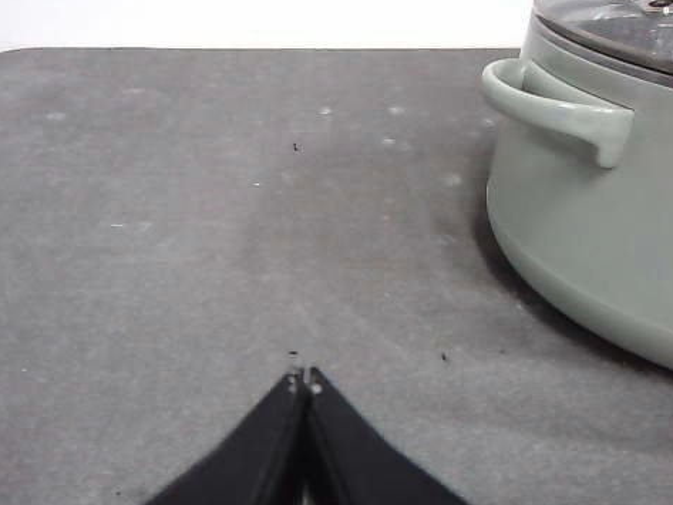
Any steamer in view?
Yes.
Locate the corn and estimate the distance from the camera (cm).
Not in view.
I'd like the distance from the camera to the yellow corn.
Yellow corn not visible.
Find the yellowish fruit. Give the pixel, then the depth in cm.
Not in this picture.
